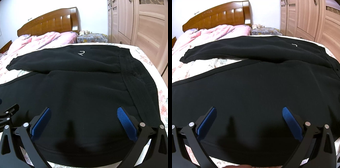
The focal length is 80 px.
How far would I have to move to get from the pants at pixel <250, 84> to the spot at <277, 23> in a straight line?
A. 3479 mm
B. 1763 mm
B
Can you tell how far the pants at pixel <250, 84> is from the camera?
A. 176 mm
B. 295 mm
A
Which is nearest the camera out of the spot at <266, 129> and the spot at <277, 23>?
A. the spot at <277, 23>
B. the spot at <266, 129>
B
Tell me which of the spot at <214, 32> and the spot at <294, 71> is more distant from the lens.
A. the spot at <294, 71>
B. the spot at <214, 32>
B
